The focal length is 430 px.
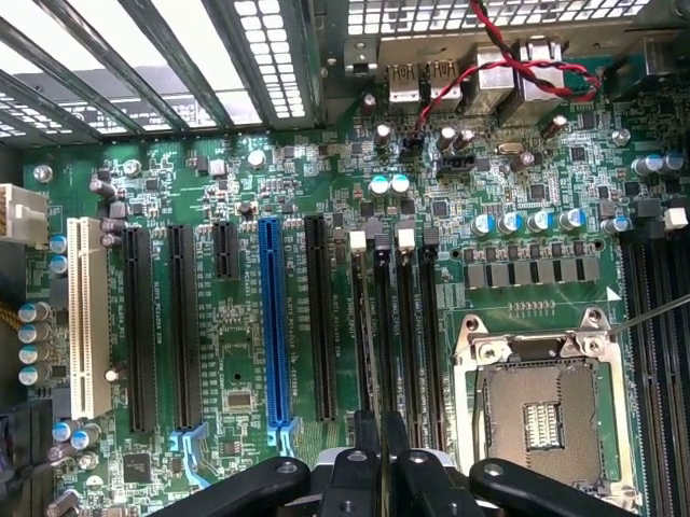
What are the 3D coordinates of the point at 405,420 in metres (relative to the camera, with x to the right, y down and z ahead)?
(0.028, 0.070, 0.189)

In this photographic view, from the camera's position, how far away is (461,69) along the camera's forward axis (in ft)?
0.62

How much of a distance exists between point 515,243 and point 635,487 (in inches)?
4.76

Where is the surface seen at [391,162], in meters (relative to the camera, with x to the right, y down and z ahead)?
(0.022, -0.048, 0.199)

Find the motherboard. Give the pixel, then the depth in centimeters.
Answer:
(236, 354), 19.3 centimeters

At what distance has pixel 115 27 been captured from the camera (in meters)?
0.12

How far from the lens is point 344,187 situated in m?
0.20

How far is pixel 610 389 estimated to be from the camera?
191 millimetres

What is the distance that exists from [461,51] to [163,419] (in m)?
0.21

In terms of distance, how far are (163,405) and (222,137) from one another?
12.7 cm

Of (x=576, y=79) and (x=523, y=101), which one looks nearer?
(x=523, y=101)

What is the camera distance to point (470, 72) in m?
0.15

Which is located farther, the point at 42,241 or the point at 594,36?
the point at 42,241

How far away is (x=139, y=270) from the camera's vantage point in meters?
0.19

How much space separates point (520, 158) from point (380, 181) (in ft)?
0.21

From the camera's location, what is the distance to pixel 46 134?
0.19 metres

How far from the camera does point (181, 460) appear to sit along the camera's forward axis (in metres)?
0.19
